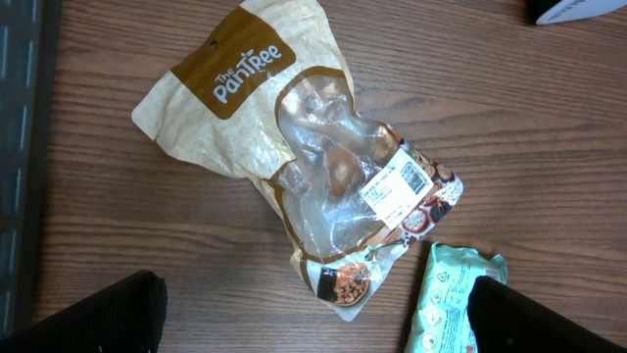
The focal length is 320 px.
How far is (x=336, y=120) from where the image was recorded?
23.4 centimetres

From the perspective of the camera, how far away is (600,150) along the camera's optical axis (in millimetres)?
306

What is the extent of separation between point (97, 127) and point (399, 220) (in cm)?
23.0

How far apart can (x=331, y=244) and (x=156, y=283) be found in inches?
5.60

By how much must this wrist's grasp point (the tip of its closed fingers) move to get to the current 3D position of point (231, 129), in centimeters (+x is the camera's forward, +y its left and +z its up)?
(10.4, 5.1, 6.3)

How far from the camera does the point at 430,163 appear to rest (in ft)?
0.81

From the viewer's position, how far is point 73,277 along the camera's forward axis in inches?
9.17

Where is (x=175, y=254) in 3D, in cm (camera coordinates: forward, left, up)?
(24.4, 10.7, -6.0)

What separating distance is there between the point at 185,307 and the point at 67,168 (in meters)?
0.14

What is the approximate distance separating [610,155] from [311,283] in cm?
31.9

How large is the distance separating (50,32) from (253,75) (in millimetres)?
139

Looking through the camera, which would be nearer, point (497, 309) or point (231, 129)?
point (497, 309)

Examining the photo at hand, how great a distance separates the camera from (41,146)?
210mm

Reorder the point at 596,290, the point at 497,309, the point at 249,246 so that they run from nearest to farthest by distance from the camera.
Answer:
the point at 497,309 < the point at 249,246 < the point at 596,290

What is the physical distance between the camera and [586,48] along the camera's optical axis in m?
0.29

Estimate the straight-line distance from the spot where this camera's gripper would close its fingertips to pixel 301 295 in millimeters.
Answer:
182

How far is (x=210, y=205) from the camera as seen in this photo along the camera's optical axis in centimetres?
24.6

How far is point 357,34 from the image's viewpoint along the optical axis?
0.842 ft

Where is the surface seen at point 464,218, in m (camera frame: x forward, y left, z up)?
(0.286, -0.135, -0.037)

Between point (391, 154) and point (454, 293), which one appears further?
point (454, 293)

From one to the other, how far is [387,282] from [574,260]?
7.70 inches

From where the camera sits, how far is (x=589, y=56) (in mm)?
296

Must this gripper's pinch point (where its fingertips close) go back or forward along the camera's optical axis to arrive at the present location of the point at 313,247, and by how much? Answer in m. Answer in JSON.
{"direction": "forward", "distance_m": 0.128}

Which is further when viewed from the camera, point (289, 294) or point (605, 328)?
point (605, 328)

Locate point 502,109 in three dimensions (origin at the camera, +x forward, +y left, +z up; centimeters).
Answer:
(28.4, -16.8, 6.1)

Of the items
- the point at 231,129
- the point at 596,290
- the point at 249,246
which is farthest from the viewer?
the point at 596,290

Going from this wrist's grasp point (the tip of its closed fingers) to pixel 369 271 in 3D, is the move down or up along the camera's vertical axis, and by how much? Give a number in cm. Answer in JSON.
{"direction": "down", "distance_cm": 3.6}
